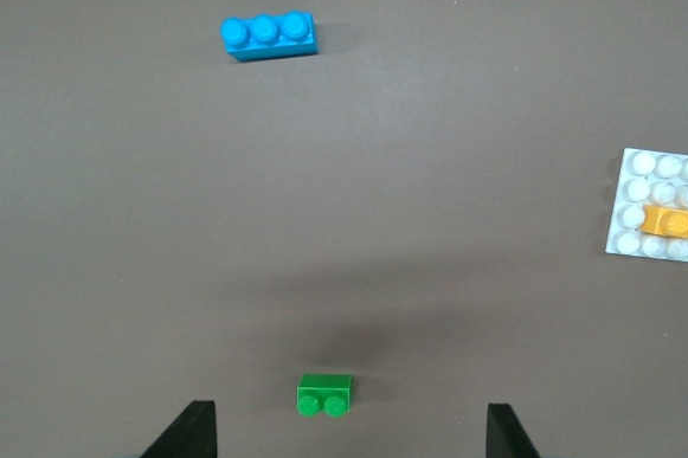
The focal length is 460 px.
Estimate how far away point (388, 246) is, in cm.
55.8
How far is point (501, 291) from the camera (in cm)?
56.8
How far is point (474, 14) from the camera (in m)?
0.516
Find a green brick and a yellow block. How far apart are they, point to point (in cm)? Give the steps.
Green brick: pixel (325, 393), depth: about 54.3 cm
Yellow block: pixel (675, 223), depth: about 50.6 cm
Difference across the image: about 44.2 cm
Depth difference = 54.3 - 50.6 = 3.7 cm
Straight-line distance = sqrt(difference across the image^2 + depth difference^2) = sqrt(44.2^2 + 3.7^2) = 44.4 cm
